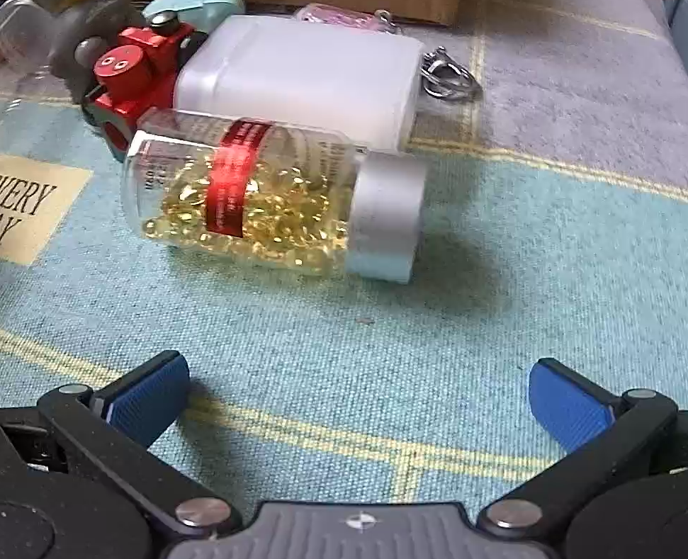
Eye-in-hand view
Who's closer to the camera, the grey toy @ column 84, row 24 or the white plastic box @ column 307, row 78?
That's the white plastic box.
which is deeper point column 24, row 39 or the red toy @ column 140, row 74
Point column 24, row 39 is more distant.
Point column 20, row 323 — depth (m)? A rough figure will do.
Close to 0.16m.
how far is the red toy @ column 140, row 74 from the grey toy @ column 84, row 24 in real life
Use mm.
Close to 69mm.
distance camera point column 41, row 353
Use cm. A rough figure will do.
The depth is 16cm.
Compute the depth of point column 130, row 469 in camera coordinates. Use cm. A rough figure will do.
I'd say 7cm.
